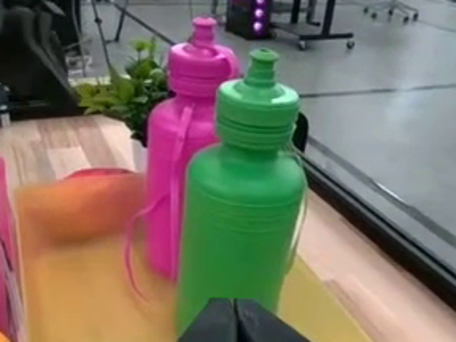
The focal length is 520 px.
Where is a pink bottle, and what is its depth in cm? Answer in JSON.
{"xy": [202, 61], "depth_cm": 35.1}
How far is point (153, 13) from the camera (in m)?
5.40
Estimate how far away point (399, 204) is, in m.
2.41
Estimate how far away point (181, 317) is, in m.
0.37
